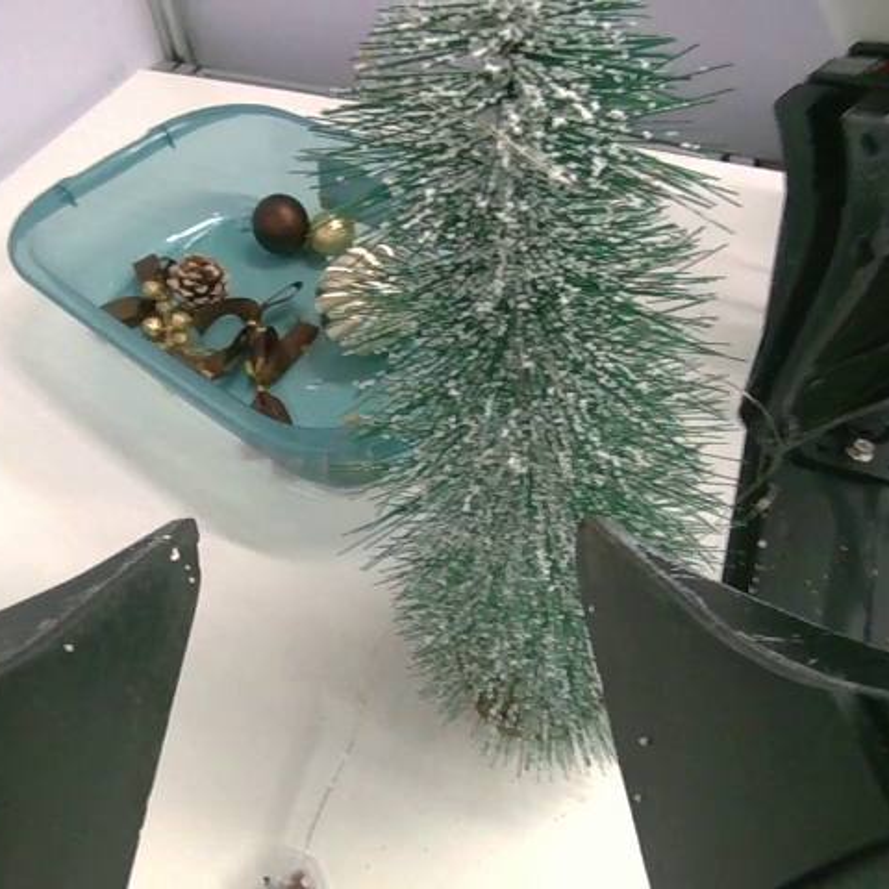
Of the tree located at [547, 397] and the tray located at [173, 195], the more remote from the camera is the tray.
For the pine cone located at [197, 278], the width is four centimetres.
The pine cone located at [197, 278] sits fifty-five centimetres from the camera.
